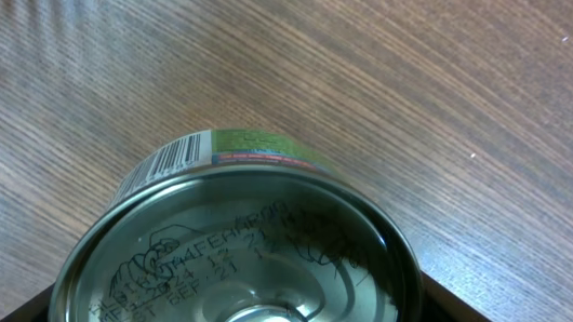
With depth held fixed, what translation aligns the gripper with the barcoded tin @ x=240, y=254? Round it. Needs 0 cm to the left and 2 cm up to point at the barcoded tin @ x=240, y=254.
What's the range from the camera to the barcoded tin @ x=240, y=254? Round it. Maybe 7 cm.
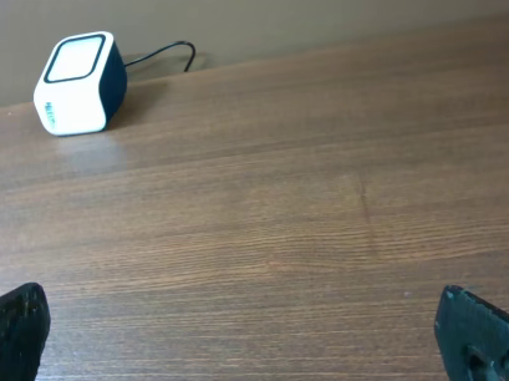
What's the range from the camera to the white barcode scanner? Round it. Maybe 48 cm.
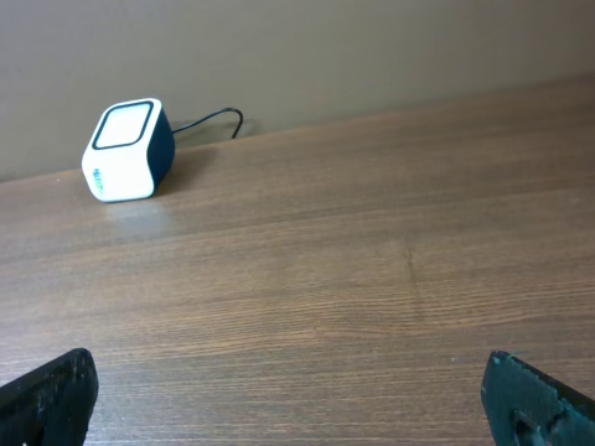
What's the range from the camera to the white barcode scanner? Round it. Maybe 47 cm.
